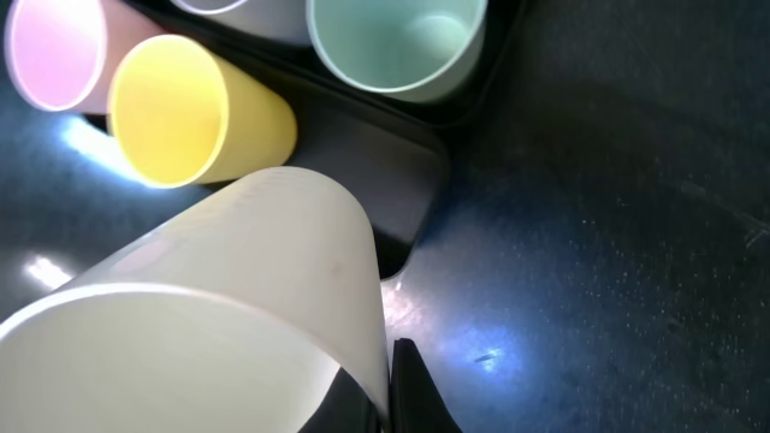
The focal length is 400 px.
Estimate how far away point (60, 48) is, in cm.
23.9
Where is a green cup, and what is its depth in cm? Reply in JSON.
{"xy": [397, 43], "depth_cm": 23.9}
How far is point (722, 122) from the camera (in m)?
0.20
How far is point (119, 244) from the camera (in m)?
0.33
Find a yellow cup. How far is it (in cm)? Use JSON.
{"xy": [181, 108], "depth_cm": 23.0}
